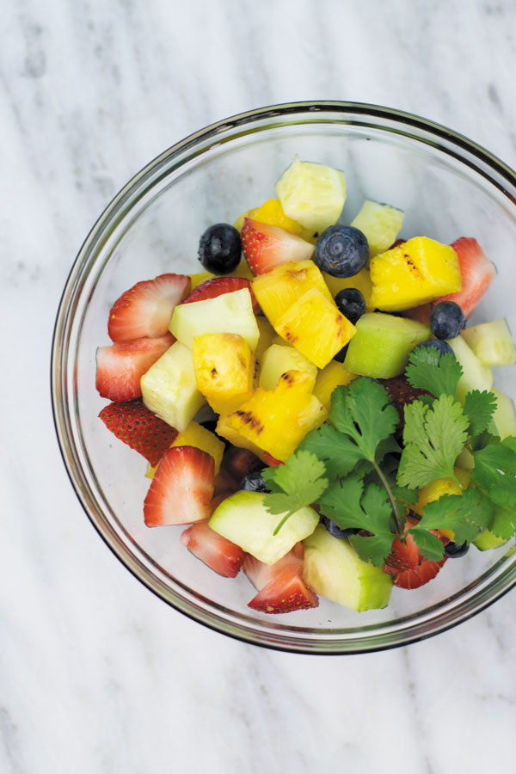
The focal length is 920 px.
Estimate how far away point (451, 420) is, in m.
0.264
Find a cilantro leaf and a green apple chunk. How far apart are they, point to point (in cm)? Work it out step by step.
Cilantro leaf: at (431, 441), depth ≈ 26.6 cm
Green apple chunk: at (261, 525), depth ≈ 27.2 cm
Difference across the image ≈ 5.5 cm
Depth difference = 27.2 - 26.6 = 0.6 cm
Total distance = √(difference across the image² + depth difference²) = √(5.5² + 0.6²) = 5.5 cm
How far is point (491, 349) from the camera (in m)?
0.295
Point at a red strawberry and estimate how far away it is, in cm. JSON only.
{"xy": [147, 308], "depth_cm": 29.0}
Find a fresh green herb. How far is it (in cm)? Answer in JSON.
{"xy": [294, 484], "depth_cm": 25.7}
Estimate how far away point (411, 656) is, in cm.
32.7
